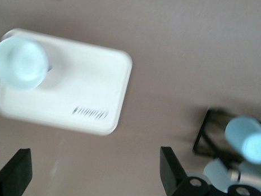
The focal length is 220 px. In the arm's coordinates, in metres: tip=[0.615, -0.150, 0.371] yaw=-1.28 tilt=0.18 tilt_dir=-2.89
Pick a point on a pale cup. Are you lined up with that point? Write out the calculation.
Pale cup: at (19, 64)
Going straight down, the gripper lands at: (107, 53)
Offset right in the picture ≈ -0.205 m
Offset up in the picture ≈ -0.017 m
Picture right, in the arm's axes = (cos(yaw), sin(yaw)) = (cos(-1.28), sin(-1.28)) = (0.287, -0.958)
Picture up, in the arm's axes = (-sin(yaw), cos(yaw)) = (0.958, 0.287)
Move = offset right · picture right + offset up · picture up = -0.205 · (0.287, -0.958) + (-0.017) · (0.958, 0.287) = (-0.075, 0.192) m
Goal = tip + move = (0.615, -0.150) + (-0.075, 0.192) = (0.540, 0.042) m
Distance to move = √((-0.075)² + 0.192²) = 0.206 m
Lined up (within 0.02 m)? 0.206 ≥ 0.02, so no
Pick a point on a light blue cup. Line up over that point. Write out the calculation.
Light blue cup: at (249, 140)
Going straight down, the gripper lands at: (107, 53)
Offset right in the picture ≈ 0.267 m
Offset up in the picture ≈ -0.137 m
Picture right, in the arm's axes = (cos(yaw), sin(yaw)) = (cos(-1.28), sin(-1.28)) = (0.287, -0.958)
Picture up, in the arm's axes = (-sin(yaw), cos(yaw)) = (0.958, 0.287)
Move = offset right · picture right + offset up · picture up = 0.267 · (0.287, -0.958) + (-0.137) · (0.958, 0.287) = (-0.055, -0.295) m
Goal = tip + move = (0.615, -0.150) + (-0.055, -0.295) = (0.560, -0.445) m
Distance to move = √((-0.055)² + (-0.295)²) = 0.300 m
Lined up before the move (within 0.02 m)? 0.300 ≥ 0.02, so no
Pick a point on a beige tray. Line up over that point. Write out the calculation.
Beige tray: at (87, 92)
Going straight down, the gripper lands at: (107, 53)
Offset right in the picture ≈ -0.052 m
Offset up in the picture ≈ -0.096 m
Picture right, in the arm's axes = (cos(yaw), sin(yaw)) = (cos(-1.28), sin(-1.28)) = (0.287, -0.958)
Picture up, in the arm's axes = (-sin(yaw), cos(yaw)) = (0.958, 0.287)
Move = offset right · picture right + offset up · picture up = -0.052 · (0.287, -0.958) + (-0.096) · (0.958, 0.287) = (-0.107, 0.022) m
Goal = tip + move = (0.615, -0.150) + (-0.107, 0.022) = (0.508, -0.128) m
Distance to move = √((-0.107)² + 0.022²) = 0.109 m
Lined up before the move (within 0.02 m)? 0.109 ≥ 0.02, so no
